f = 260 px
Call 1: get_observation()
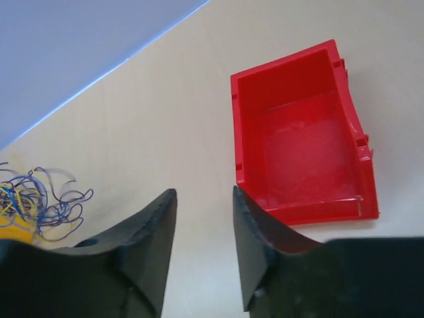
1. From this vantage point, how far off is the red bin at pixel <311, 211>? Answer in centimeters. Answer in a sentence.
The depth is 25.6 cm.
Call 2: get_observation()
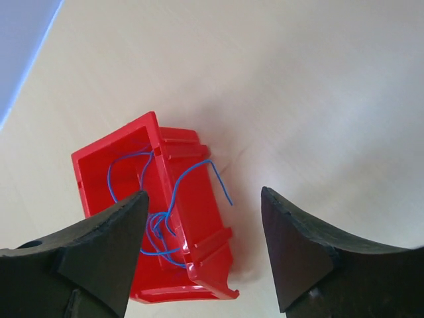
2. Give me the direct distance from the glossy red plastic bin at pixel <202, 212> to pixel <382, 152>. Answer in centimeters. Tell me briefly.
Straight line: 15.6 cm.
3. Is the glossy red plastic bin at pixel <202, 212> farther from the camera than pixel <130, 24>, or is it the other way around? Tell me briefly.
Pixel <130, 24>.
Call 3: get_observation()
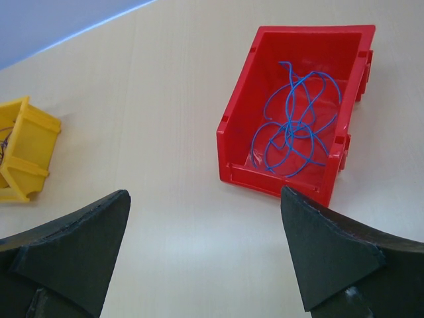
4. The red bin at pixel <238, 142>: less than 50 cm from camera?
yes
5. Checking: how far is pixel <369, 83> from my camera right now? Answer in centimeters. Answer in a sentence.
The depth is 30.6 cm.
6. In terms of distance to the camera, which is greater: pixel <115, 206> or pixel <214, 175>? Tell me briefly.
Pixel <214, 175>, by depth.
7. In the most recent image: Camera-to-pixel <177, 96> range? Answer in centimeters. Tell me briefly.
Estimated at 41.9 cm.
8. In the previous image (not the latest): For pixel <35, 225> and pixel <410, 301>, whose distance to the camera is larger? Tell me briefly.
pixel <35, 225>
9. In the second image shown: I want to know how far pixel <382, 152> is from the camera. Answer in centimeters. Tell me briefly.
About 20.2 cm from the camera.
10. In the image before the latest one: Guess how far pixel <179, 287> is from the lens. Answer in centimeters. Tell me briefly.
Approximately 24.4 cm.
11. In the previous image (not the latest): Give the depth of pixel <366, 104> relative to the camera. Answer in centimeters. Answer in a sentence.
The camera is 20.6 cm from pixel <366, 104>.
